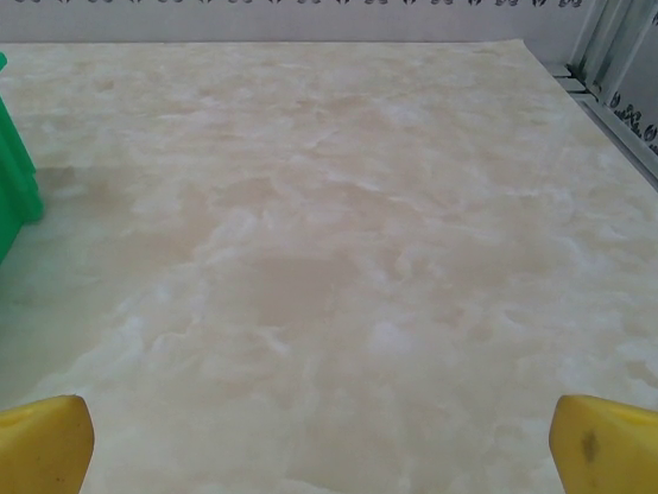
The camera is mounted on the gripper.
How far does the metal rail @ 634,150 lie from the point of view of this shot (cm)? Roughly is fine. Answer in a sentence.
The z-distance from the camera to the metal rail @ 634,150 is 38 cm.

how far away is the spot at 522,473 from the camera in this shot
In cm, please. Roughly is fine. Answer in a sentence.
The spot at 522,473 has a depth from the camera of 17 cm.

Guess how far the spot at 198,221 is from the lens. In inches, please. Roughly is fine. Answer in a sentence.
The camera sees the spot at 198,221 at a depth of 10 in.

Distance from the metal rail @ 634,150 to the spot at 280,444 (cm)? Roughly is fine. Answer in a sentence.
The vector from the spot at 280,444 to the metal rail @ 634,150 has a length of 37 cm.

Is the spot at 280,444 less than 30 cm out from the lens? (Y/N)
Y

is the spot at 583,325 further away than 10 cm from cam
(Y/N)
Y

